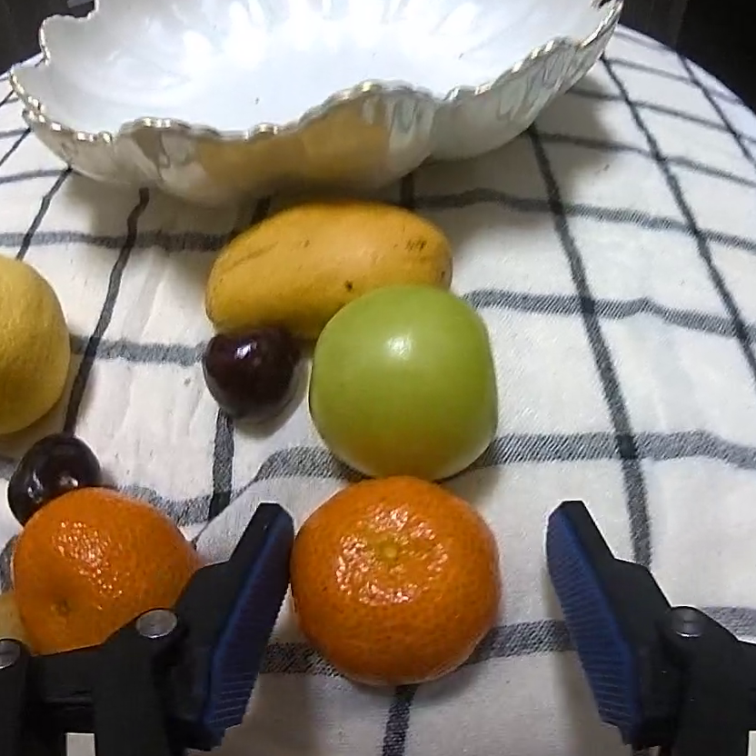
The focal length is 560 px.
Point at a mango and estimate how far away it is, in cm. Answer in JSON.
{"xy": [330, 269], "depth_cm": 15.2}
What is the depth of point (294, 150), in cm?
15.2
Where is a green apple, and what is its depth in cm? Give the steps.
Location: (402, 382)
Edges: (308, 382), (497, 382)
Size in pixels = 497 − 308 = 189 px
Real size ≈ 4.4 cm
Distance from the camera = focal length × real size / size in pixels = 560 × 4.4 / 189 = 13.0 cm
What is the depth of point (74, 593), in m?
0.09
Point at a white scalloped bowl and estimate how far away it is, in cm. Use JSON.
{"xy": [321, 51], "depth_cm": 28.4}
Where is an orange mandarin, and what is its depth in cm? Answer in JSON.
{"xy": [398, 578], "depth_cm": 10.1}
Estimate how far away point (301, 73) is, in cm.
26.7
